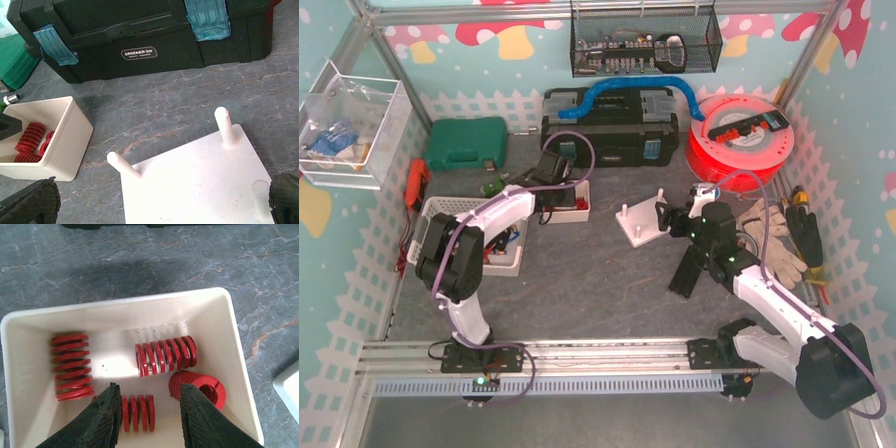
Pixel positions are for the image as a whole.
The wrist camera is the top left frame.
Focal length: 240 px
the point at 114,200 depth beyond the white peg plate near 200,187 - 4.6 cm
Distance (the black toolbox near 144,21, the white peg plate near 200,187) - 20.7 cm
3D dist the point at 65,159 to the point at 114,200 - 8.7 cm
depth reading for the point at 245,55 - 32.9 cm
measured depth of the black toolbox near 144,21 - 29.8 cm
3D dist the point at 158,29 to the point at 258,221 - 23.8 cm
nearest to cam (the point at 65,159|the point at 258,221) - the point at 258,221
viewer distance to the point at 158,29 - 30.1 cm
